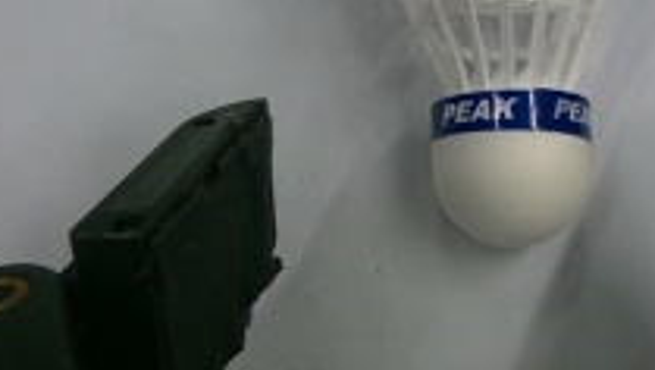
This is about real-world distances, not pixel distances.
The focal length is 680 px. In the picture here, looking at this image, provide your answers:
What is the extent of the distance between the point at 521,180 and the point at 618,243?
32 mm

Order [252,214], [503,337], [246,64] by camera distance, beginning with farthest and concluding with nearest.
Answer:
[246,64]
[503,337]
[252,214]

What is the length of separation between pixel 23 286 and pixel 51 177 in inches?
2.51

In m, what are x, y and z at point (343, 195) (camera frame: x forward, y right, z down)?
(0.122, 0.003, 0.002)

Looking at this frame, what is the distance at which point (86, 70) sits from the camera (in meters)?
0.134

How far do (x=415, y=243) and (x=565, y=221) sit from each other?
0.088 ft

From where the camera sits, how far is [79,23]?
0.453 feet

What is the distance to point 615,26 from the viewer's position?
131 millimetres

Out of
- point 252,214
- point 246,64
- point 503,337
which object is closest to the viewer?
point 252,214

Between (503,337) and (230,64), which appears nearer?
(503,337)

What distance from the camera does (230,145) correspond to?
0.270 feet

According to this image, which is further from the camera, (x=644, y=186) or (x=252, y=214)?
(x=644, y=186)

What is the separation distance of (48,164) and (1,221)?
12mm

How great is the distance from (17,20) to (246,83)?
1.82 inches

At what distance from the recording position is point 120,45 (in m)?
0.136

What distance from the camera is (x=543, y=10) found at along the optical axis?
9.6 centimetres

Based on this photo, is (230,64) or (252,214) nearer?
(252,214)

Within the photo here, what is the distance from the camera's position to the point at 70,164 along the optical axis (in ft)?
0.417

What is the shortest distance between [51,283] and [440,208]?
6.9 cm

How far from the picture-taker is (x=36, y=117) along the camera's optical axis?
0.131m

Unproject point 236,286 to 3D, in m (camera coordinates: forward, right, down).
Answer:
(0.083, -0.010, 0.012)

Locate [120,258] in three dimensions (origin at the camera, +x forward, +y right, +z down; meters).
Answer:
(0.066, -0.018, 0.006)

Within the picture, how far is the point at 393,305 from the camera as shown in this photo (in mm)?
114
